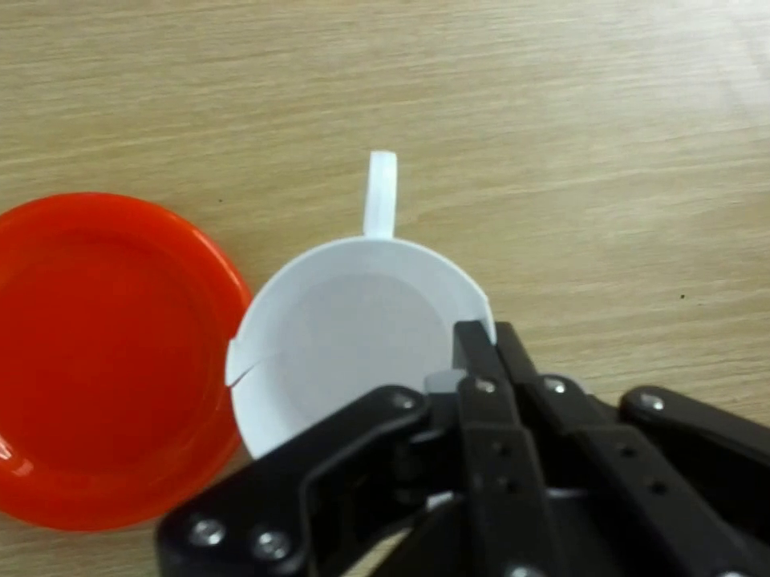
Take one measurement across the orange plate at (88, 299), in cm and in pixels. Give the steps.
Physical size ≈ 13.6 cm
Opposite edges: (65, 529), (91, 193)
Apparent size = √((91 - 65)² + (529 - 193)²) = 337 px
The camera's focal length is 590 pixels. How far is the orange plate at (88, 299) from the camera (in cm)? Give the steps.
Depth = focal length × physical size / apparent size = 590 × 13.6 / 337 = 23.8 cm
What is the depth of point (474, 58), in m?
0.268
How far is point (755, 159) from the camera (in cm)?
28.0
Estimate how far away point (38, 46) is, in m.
0.251
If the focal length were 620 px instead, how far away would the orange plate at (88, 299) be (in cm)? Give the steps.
Depth = focal length × physical size / apparent size = 620 × 13.6 / 337 = 25.0 cm
